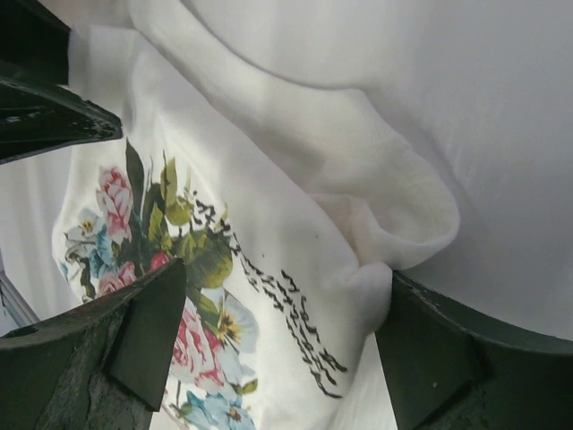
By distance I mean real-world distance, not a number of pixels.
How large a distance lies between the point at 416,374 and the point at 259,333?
3.46 inches

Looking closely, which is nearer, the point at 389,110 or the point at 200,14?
the point at 389,110

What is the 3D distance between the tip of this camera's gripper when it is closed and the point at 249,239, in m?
0.02

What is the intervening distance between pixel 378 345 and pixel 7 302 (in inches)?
29.95

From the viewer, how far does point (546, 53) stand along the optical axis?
9.7cm

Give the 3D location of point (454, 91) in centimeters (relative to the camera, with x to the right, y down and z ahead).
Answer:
(5.5, -4.1, 11.4)

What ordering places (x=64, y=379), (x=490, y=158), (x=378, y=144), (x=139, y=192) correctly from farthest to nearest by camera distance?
(x=139, y=192) > (x=378, y=144) > (x=490, y=158) > (x=64, y=379)

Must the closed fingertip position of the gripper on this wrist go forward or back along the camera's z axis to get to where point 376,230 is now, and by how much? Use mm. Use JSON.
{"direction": "back", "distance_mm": 22}

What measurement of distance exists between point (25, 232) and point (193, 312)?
16.30 inches

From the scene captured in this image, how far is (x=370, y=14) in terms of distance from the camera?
4.93 inches

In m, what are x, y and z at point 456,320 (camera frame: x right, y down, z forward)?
(0.041, 0.025, 0.084)

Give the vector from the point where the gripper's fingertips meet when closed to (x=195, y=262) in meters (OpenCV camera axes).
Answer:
(-0.044, 0.003, 0.035)

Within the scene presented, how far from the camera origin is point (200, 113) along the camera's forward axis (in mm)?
174

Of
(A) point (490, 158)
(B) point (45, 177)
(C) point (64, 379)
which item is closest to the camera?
(C) point (64, 379)

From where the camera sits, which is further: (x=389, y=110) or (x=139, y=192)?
(x=139, y=192)

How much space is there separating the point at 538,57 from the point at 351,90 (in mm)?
60

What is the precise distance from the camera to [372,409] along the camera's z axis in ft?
0.53

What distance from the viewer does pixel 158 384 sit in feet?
0.37

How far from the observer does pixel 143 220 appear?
8.35 inches

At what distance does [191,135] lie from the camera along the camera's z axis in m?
0.17

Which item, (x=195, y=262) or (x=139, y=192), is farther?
(x=139, y=192)

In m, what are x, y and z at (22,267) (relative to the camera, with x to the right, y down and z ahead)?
(-0.396, 0.074, 0.521)

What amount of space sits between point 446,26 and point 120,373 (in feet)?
0.45

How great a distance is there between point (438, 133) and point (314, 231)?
5.5 cm

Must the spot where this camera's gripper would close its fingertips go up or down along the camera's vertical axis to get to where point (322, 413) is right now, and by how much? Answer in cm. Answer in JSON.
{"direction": "down", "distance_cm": 6.3}

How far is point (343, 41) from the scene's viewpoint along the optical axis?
13.4 cm

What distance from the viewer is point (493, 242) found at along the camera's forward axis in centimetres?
11.6
